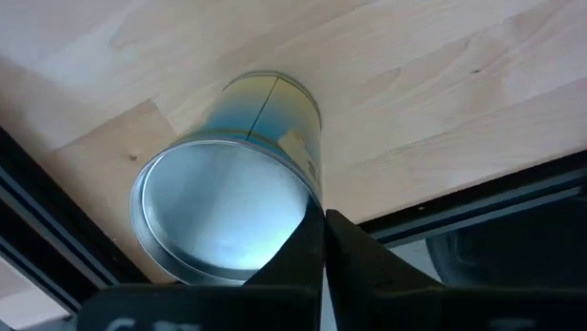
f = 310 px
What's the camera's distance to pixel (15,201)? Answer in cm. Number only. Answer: 20.9
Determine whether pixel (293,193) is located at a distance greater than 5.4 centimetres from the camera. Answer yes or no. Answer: Yes
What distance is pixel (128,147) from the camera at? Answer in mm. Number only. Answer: 204
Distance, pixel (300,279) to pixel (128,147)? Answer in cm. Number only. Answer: 18.6
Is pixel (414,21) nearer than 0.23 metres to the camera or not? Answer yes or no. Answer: Yes
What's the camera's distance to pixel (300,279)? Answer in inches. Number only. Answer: 2.4
